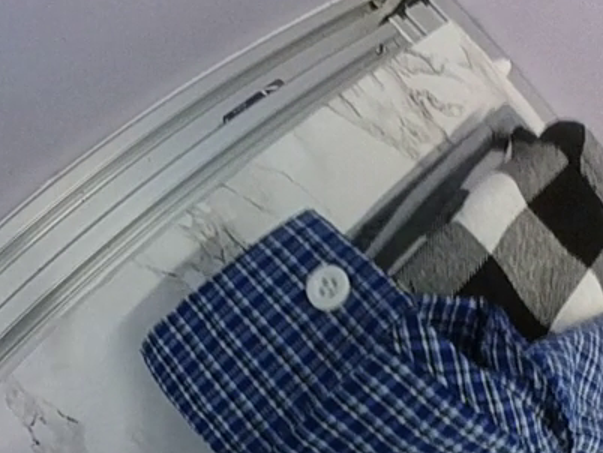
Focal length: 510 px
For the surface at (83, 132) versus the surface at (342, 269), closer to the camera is the surface at (342, 269).
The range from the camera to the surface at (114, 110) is 23.7 cm.
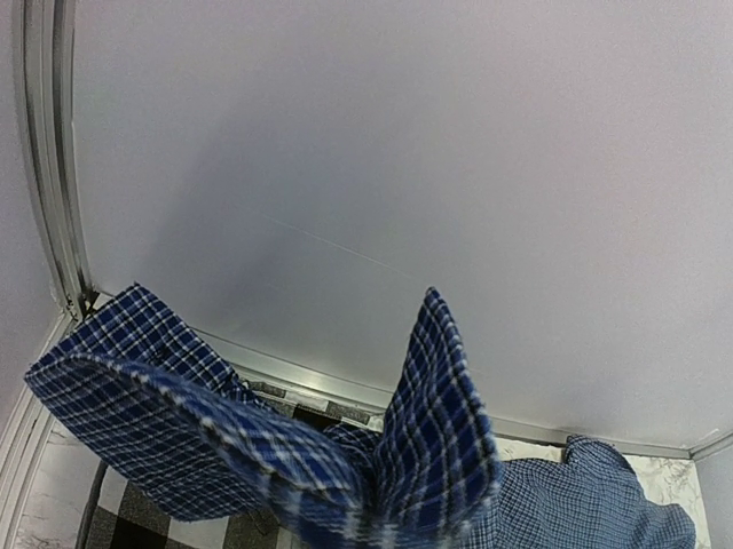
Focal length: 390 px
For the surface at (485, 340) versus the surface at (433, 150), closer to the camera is the surface at (433, 150).
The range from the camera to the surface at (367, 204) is 24.4 cm.
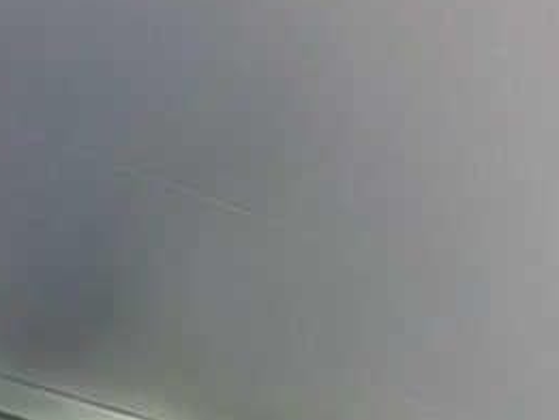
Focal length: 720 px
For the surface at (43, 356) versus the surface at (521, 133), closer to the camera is the surface at (521, 133).
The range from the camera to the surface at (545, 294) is 31.0 cm.
